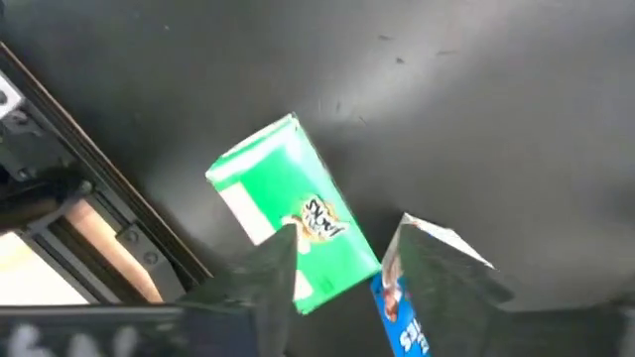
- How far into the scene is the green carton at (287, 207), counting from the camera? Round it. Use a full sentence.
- From where the picture was taken, the green carton at (287, 207) is about 0.13 metres away.
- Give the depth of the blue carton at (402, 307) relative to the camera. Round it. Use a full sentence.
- The blue carton at (402, 307) sits 0.21 metres from the camera.
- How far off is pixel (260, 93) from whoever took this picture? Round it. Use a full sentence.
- The camera sees pixel (260, 93) at a depth of 0.24 metres.
